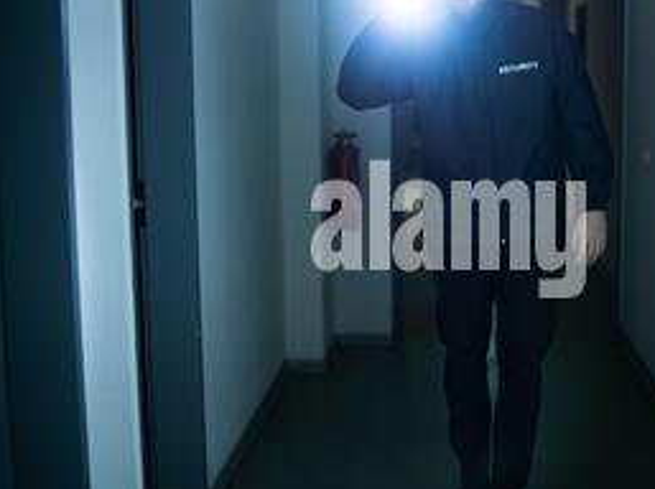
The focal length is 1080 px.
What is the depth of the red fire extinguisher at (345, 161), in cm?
469.9
